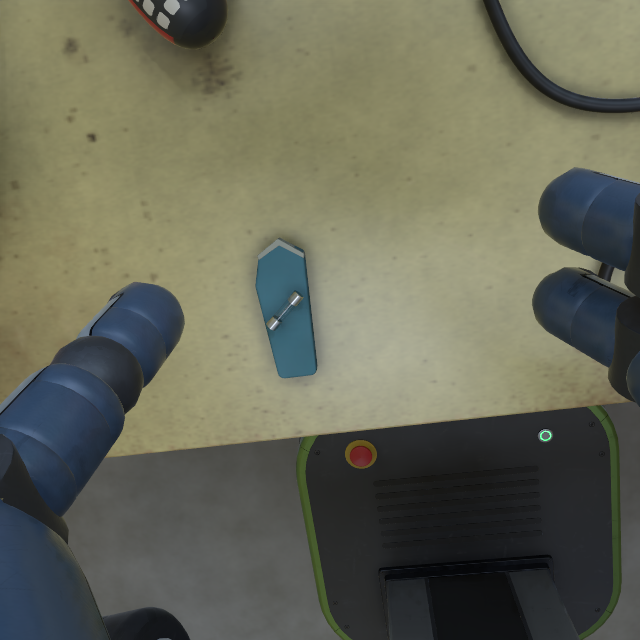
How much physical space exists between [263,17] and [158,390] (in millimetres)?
173

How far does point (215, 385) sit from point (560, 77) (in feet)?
0.658

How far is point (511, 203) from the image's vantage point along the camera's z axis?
23.6 cm

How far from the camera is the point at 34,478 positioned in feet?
0.282

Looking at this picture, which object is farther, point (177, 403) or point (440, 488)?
point (440, 488)

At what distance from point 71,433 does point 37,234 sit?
193mm

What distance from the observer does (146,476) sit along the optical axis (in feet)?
3.820

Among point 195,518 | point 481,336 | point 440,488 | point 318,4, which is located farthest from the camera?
point 195,518

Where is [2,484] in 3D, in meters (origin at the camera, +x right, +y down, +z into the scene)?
(-0.045, 0.023, 0.078)

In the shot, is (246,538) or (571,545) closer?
(571,545)

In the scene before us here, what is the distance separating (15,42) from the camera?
233 mm

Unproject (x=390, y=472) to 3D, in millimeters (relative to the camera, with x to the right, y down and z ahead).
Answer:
(106, 230, 835)

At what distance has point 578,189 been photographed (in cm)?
10.5

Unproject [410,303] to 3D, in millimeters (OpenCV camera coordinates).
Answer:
(41, -7, 251)

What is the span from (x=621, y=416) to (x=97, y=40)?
1.101 metres

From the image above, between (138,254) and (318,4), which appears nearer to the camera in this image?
(318,4)

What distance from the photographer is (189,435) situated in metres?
0.277

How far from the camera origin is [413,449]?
0.823 meters

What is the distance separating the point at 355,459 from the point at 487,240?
631 millimetres

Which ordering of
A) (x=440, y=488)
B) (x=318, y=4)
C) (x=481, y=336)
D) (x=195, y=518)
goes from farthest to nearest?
(x=195, y=518) > (x=440, y=488) > (x=481, y=336) > (x=318, y=4)

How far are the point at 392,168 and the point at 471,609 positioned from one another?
750 mm

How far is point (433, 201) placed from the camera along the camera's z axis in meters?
0.238

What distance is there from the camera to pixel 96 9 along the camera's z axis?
0.227 meters
